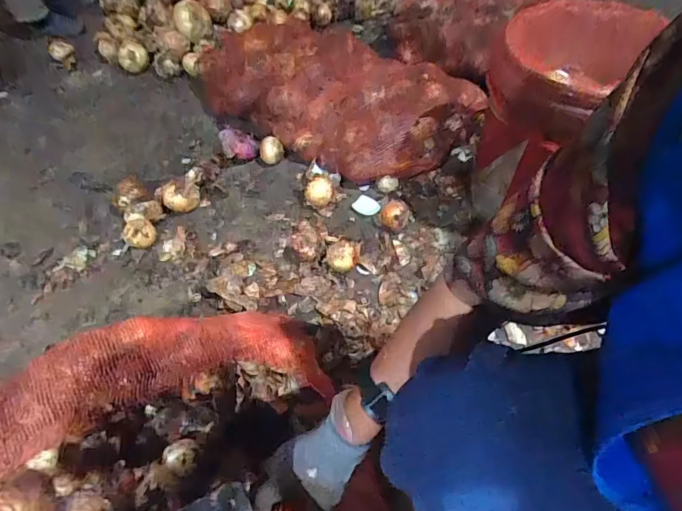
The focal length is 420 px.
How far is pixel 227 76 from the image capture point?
1.015m

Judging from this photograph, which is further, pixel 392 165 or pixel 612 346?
pixel 392 165

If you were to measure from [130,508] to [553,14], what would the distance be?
38.22 inches

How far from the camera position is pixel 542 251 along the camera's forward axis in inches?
11.60

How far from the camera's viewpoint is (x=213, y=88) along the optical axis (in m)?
1.097

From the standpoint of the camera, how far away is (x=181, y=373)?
1.971ft

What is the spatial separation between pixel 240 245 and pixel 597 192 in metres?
0.755

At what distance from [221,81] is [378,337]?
748 mm

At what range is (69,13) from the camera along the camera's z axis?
1508mm

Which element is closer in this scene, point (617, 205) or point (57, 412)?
point (617, 205)

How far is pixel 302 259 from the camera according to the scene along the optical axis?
0.851 meters

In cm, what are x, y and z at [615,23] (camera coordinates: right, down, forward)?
(51.6, -43.8, 78.5)

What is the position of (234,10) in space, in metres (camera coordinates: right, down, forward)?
(-0.358, -0.825, 1.402)

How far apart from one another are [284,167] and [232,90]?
0.237m

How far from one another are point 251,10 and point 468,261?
1420 millimetres

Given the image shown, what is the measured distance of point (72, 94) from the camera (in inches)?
49.75

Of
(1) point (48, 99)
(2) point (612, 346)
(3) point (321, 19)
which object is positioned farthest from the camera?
(3) point (321, 19)

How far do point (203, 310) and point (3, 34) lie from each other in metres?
1.345

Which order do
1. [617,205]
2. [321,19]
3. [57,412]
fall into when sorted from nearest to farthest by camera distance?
[617,205] < [57,412] < [321,19]

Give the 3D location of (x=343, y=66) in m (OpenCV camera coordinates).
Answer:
(0.006, -0.474, 1.046)

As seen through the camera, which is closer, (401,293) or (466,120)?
(401,293)

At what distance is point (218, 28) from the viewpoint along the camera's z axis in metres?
1.358

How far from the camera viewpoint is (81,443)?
544 mm
